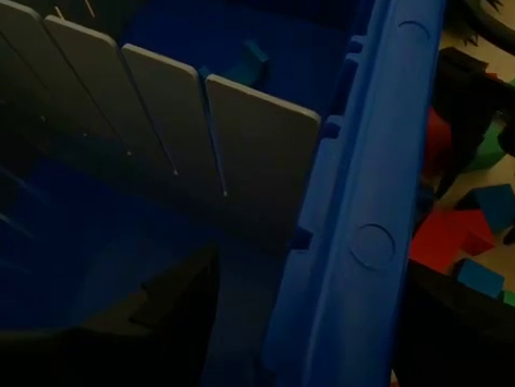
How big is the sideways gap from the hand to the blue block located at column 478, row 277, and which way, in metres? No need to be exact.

0.15 m right

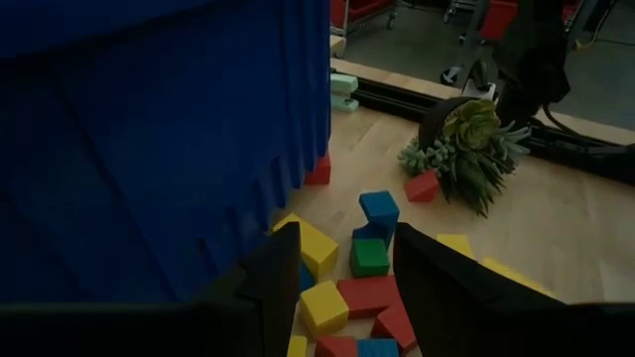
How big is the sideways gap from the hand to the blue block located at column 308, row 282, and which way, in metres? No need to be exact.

0.02 m left

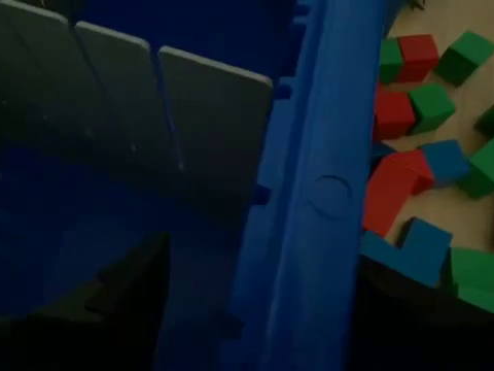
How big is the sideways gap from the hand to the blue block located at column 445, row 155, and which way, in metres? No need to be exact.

0.17 m right

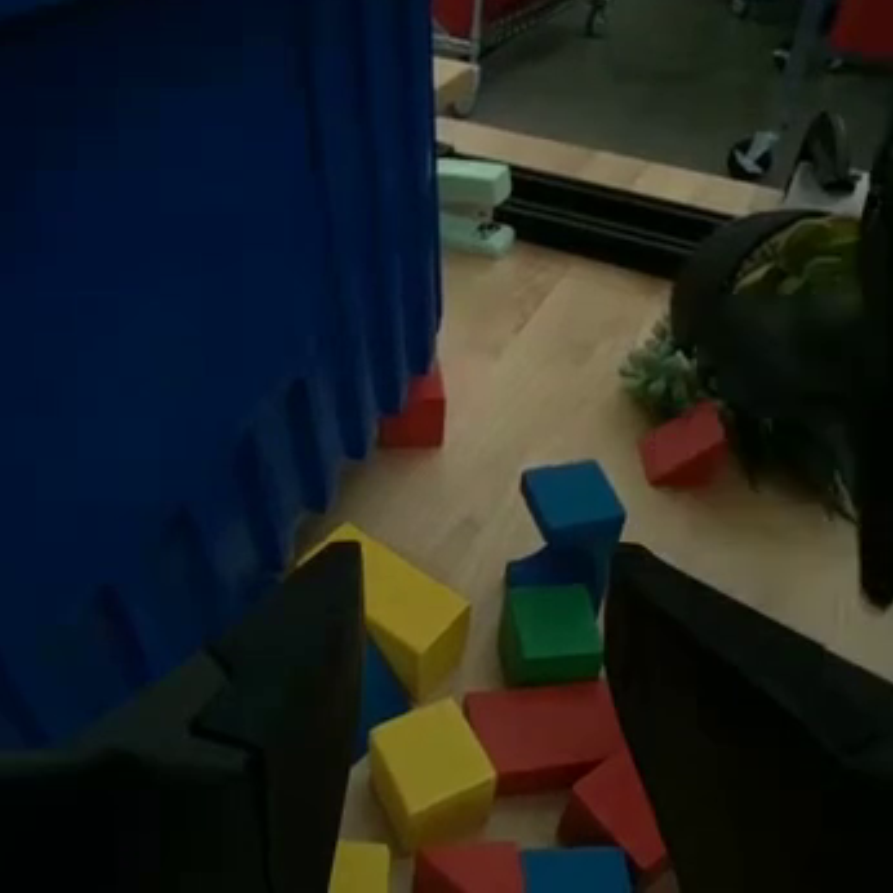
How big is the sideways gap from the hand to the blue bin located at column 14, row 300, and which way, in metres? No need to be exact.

0.09 m left

